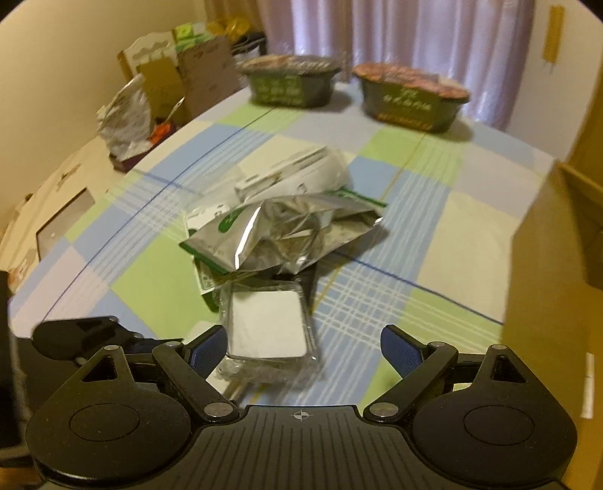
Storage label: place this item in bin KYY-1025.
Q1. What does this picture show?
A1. A black two-jawed gripper reaches over a table with a checked cloth, where a silvery bag, a clear-wrapped white item and two dark green containers sit near a cardboard box.

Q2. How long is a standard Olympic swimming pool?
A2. A standard Olympic swimming pool is 50 metres long.

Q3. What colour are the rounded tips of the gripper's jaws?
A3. Blue and black

Q4. Along the viewing direction, how far away is the surface at (493, 296) (mm)?
A4. ~243 mm

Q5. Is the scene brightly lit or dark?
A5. Brightly lit

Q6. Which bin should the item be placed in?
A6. The item should be placed in bin KYY-1025.

